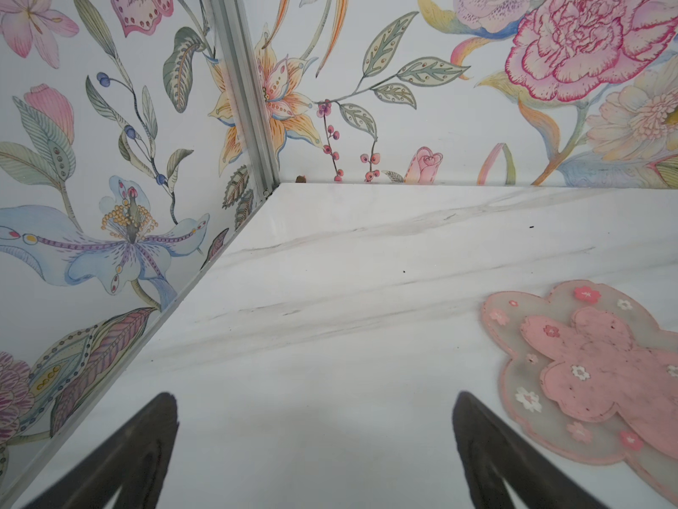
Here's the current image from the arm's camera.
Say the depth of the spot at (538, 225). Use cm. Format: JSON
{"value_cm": 33.8}
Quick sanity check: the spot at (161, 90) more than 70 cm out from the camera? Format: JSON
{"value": false}
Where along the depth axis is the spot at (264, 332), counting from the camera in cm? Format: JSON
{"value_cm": 25.3}
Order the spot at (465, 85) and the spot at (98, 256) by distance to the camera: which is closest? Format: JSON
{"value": "spot at (98, 256)"}
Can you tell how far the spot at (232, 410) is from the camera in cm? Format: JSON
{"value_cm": 20.3}
